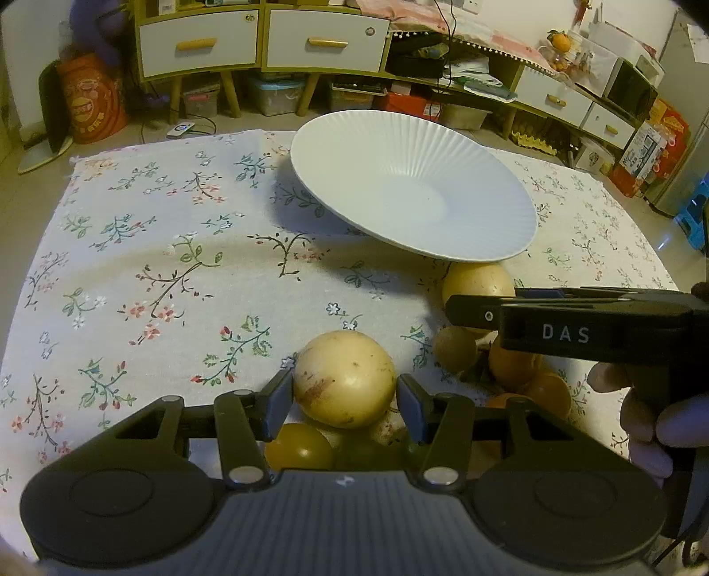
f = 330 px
How much farther from the viewer is the small brownish fruit at 454,348 than the darker yellow fruit at 298,448? Give it in centimeters. Answer in a sentence.
The range offset of the small brownish fruit at 454,348 beyond the darker yellow fruit at 298,448 is 5.2 centimeters.
Please determine how far apart the small brownish fruit at 454,348 and the pale yellow fruit at 345,380 are. Give it in centimeters. Answer in a sentence.
Between the small brownish fruit at 454,348 and the pale yellow fruit at 345,380, the distance is 7.8 centimeters.
What distance separates the spot at pixel 119,99 from the camera? Give it in centimeters. Answer in a sentence.
The distance from the camera to the spot at pixel 119,99 is 79.9 centimeters.
More than 8 centimeters between the camera and the pale yellow fruit at 345,380?
Yes
Along the viewing direction, how far away is the spot at pixel 329,157? Give it in centimeters. Answer in a sentence.
Along the camera's viewing axis, the spot at pixel 329,157 is 25.7 centimeters out.
What's the distance to the floral tablecloth at 133,248 from the camera position? Give it in centimeters. Answer in a sentence.
Relative to the camera, the floral tablecloth at 133,248 sits at a depth of 19.7 centimeters.
I'm trying to figure out if the spot at pixel 237,449 or the spot at pixel 520,359 is closer to the camera. Which? Answer in a sentence.
Out of the spot at pixel 237,449 and the spot at pixel 520,359, closest to the camera is the spot at pixel 237,449.
